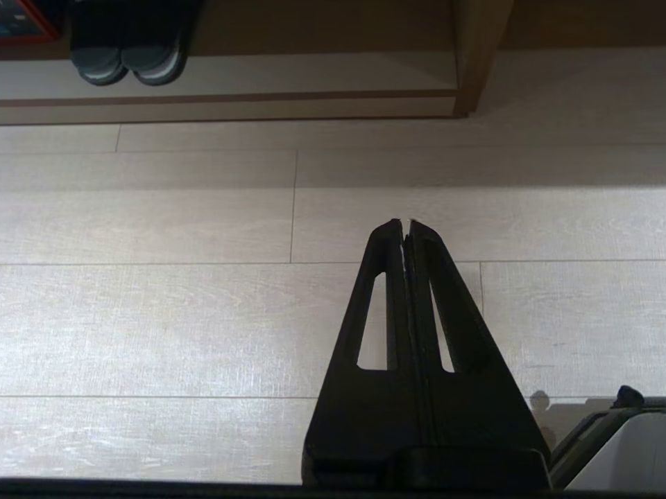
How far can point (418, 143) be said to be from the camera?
2.417 feet

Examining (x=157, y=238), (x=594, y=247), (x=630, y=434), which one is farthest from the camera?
(x=157, y=238)

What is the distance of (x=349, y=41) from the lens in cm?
71.8

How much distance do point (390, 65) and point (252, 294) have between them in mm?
412

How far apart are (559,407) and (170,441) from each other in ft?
1.777

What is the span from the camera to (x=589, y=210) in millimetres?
674

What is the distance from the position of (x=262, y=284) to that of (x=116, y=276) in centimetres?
23.0

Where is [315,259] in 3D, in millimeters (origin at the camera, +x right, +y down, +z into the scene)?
(-25, 15, 696)

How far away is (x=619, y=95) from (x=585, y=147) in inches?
4.74

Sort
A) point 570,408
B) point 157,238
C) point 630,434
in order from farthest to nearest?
point 157,238, point 570,408, point 630,434

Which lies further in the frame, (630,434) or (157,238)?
(157,238)

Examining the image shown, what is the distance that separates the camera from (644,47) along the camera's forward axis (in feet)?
2.438

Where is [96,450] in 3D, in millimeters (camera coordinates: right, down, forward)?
(-327, 281, 643)

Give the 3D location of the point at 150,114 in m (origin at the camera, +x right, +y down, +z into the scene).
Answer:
(-0.302, -0.224, 0.771)

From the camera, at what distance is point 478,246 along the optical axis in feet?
2.220

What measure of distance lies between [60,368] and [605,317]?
0.802m

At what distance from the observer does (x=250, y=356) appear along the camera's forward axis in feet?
2.171

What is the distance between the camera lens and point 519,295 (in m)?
0.648

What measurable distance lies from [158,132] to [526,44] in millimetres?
656

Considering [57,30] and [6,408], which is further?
[57,30]

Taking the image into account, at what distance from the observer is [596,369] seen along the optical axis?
1.986ft

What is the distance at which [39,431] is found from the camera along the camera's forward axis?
65.9cm

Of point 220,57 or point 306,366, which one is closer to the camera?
point 306,366
